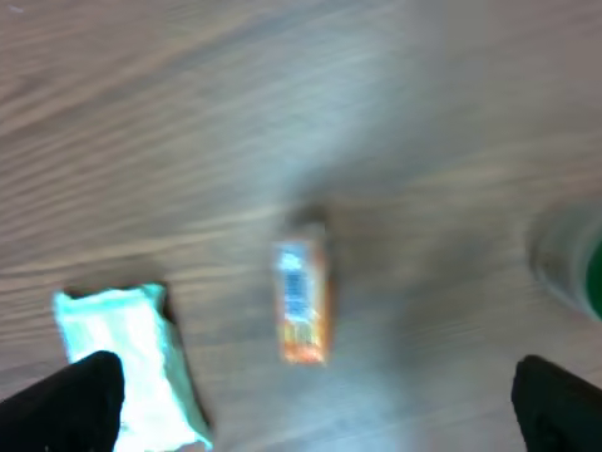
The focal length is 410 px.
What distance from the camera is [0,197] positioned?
11.45 inches

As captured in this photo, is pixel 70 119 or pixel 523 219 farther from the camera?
pixel 70 119

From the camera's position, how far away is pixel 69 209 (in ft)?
0.943

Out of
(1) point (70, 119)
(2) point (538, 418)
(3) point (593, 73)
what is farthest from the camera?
(1) point (70, 119)

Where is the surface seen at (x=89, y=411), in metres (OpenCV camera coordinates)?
(-0.043, 0.038, 0.085)

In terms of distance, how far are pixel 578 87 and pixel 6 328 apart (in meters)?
0.424

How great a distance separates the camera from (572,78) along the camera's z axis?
242mm

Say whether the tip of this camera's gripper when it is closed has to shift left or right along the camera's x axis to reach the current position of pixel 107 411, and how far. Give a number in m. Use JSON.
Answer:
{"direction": "left", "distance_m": 0.047}

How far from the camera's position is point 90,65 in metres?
0.271

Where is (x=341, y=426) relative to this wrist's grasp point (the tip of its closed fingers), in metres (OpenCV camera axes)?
(0.025, 0.110, 0.197)

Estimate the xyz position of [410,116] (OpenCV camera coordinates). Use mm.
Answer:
(70, -70, 256)

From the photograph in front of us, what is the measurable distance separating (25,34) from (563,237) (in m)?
0.358

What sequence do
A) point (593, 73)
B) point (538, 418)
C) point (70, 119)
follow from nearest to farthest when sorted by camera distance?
1. point (538, 418)
2. point (593, 73)
3. point (70, 119)

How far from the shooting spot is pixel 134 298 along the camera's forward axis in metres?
0.266

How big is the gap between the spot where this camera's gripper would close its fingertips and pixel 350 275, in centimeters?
18.2

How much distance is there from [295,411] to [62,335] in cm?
17.7

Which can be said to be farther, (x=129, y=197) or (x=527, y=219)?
(x=129, y=197)

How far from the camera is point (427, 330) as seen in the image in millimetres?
275

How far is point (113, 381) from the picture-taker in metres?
0.093

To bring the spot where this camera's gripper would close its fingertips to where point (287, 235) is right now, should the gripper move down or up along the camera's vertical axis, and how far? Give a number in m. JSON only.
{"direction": "up", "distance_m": 0.028}

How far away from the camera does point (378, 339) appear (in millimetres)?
279

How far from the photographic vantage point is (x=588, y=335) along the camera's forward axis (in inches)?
10.42

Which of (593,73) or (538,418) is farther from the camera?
(593,73)

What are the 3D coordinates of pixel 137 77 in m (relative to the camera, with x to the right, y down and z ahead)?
(-0.106, -0.097, 0.269)

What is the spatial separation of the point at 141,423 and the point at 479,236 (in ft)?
0.859

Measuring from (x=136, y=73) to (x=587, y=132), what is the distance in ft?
0.958

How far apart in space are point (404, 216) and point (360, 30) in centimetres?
12.1
